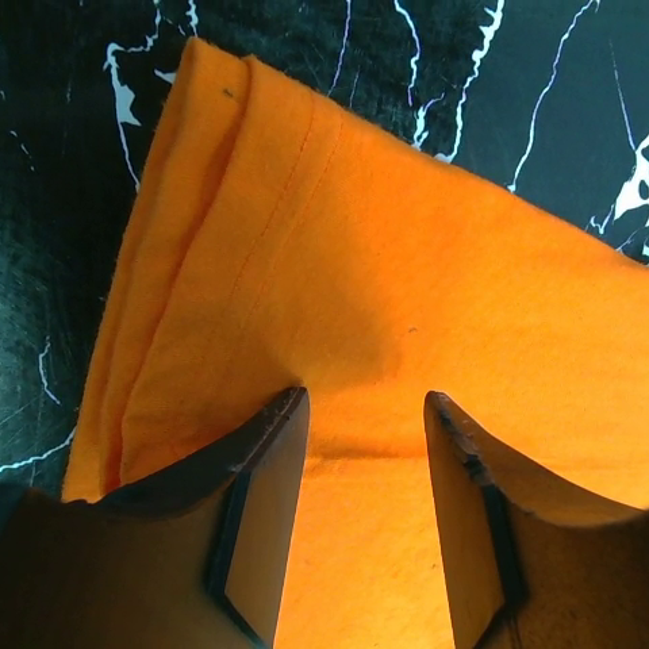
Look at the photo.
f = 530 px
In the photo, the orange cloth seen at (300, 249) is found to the left of the gripper.
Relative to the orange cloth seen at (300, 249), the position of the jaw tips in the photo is lower.
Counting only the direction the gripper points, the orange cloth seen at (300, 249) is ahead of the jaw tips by 0.015m.
